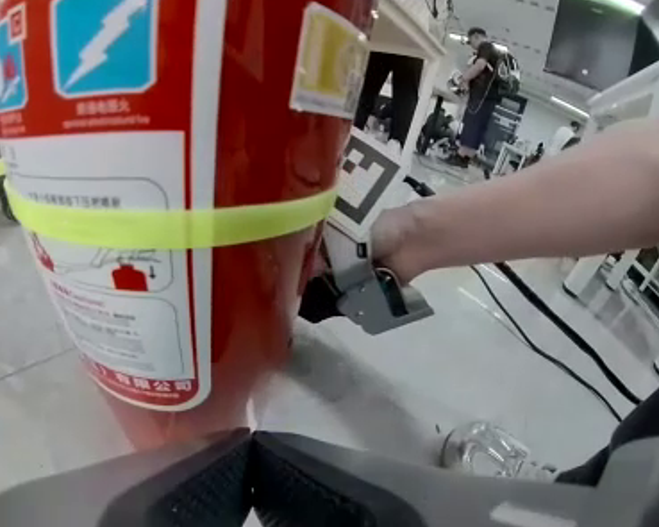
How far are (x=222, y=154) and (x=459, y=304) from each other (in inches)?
19.82

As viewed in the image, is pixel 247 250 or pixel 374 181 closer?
pixel 247 250

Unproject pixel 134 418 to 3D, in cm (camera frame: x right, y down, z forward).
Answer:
(-9.5, 7.9, 9.8)

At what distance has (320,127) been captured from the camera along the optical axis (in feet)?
0.224

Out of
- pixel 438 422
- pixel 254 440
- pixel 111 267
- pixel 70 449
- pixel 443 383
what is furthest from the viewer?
pixel 443 383

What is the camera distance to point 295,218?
0.078m

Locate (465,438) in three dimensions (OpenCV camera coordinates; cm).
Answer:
(15.2, 17.2, 24.8)

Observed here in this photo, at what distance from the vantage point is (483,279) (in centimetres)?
54.2

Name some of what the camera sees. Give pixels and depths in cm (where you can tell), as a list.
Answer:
- fire extinguisher (199, 63): 4.1 cm
- yellow band (179, 220)

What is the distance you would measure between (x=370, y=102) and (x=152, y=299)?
229.8cm

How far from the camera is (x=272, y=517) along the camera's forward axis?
0.256 feet

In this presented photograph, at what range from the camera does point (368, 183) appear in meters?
0.188

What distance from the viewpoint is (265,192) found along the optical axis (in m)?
0.066

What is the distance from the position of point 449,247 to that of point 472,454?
0.206 m

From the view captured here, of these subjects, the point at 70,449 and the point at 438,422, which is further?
the point at 438,422

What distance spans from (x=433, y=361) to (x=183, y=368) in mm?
328

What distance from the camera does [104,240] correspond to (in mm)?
51

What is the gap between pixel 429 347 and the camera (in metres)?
0.359
